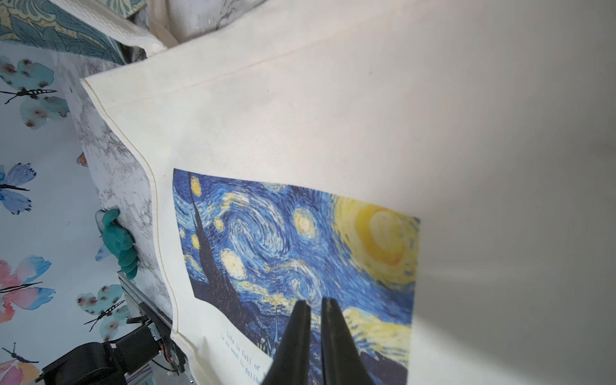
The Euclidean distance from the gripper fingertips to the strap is 0.179 m.
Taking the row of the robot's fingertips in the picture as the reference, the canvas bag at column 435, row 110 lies above it.
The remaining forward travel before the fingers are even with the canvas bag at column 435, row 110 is 0.019 m.
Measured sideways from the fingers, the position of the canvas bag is 0.044 m to the right.
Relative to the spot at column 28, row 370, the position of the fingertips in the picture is higher.
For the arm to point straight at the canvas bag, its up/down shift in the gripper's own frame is 0.078 m up.
